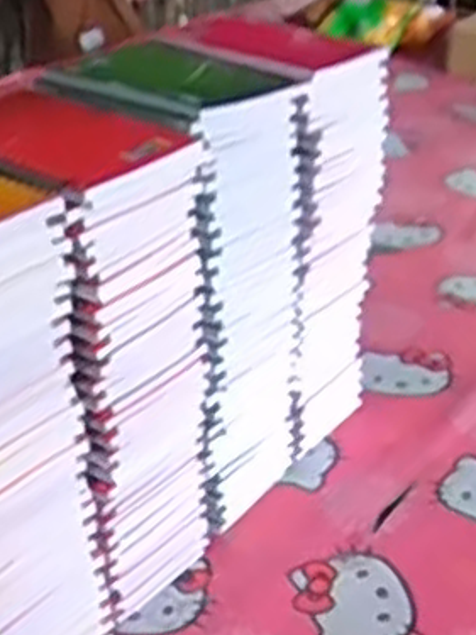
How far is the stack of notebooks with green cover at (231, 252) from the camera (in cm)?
69.0
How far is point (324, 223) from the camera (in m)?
0.71
